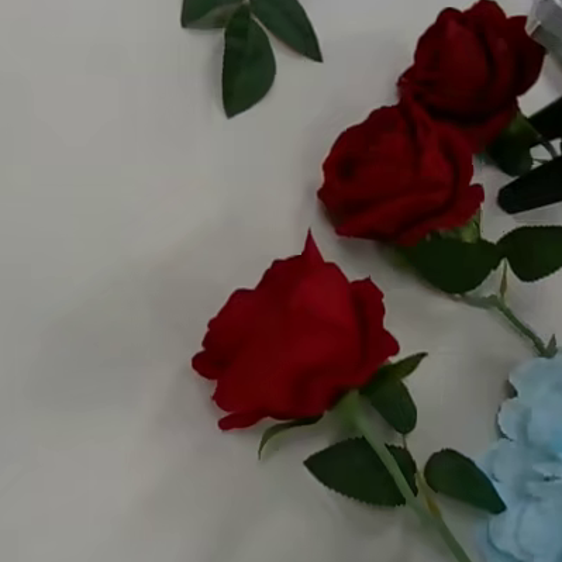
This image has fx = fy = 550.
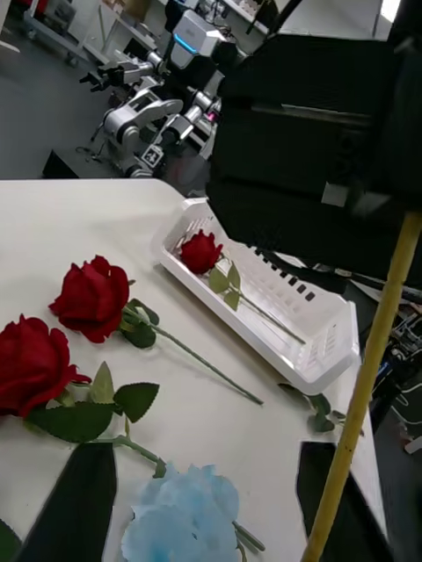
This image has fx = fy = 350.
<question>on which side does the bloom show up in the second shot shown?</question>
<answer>Left.</answer>
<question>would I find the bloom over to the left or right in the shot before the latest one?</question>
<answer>Right.</answer>
